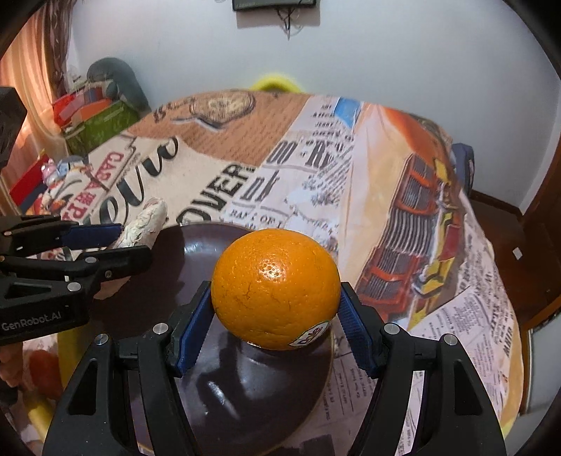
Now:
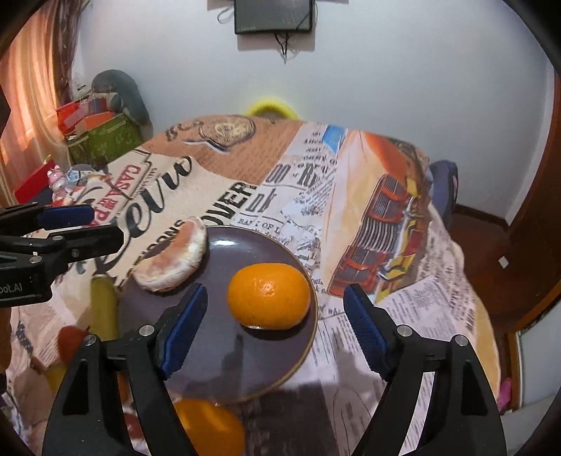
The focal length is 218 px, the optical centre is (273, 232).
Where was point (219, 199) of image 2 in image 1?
[208, 186]
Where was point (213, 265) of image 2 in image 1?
[193, 278]
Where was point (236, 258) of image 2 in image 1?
hidden
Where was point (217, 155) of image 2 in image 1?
[209, 133]
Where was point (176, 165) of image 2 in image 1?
[160, 148]
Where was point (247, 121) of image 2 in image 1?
[246, 95]
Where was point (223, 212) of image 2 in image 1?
[211, 203]
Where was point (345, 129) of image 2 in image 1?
[360, 102]
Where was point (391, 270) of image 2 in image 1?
[427, 282]
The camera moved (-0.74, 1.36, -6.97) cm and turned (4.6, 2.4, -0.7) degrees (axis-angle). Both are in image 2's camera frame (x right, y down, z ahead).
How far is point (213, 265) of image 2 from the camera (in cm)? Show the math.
Match in image 1: (193, 278)
Lens distortion: too large to triangulate
Estimated depth ≈ 23.0 cm
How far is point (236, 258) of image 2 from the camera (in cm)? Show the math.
Match in image 1: hidden, so can't triangulate
Estimated depth ≈ 23.6 cm
